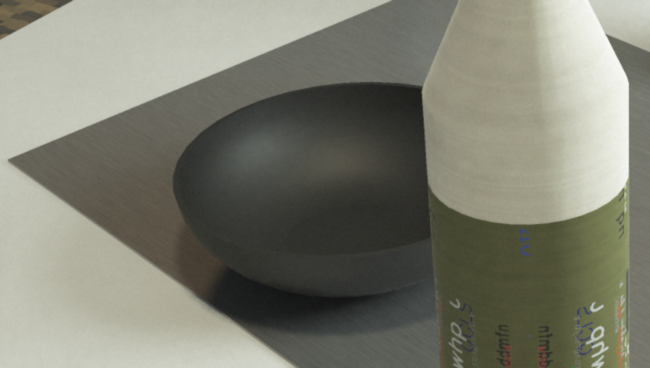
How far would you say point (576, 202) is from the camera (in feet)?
2.15

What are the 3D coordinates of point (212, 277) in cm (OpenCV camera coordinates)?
(-5.7, 4.7, 91.9)

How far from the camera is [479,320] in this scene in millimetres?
686

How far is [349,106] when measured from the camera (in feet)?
3.23

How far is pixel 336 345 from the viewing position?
859mm

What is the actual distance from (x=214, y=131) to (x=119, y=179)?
0.09m

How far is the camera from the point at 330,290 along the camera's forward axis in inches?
33.57

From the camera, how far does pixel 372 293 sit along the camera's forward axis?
2.838 ft

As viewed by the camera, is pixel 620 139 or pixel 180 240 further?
pixel 180 240

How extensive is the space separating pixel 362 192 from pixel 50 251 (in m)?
0.17

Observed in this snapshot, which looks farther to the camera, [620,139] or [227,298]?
[227,298]

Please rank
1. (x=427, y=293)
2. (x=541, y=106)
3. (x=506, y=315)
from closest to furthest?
(x=541, y=106), (x=506, y=315), (x=427, y=293)

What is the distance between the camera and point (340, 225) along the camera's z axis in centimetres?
94.4

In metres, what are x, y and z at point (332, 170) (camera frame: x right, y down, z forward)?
(0.004, -0.007, 0.978)

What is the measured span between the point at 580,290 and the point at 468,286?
1.64 inches

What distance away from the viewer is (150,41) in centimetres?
116.8

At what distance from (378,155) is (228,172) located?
0.273 feet
